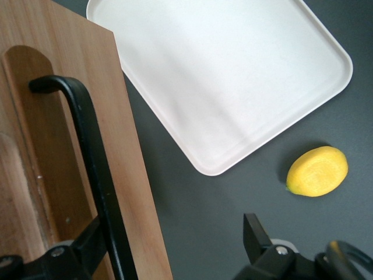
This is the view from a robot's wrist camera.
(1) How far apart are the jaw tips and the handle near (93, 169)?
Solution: 66 millimetres
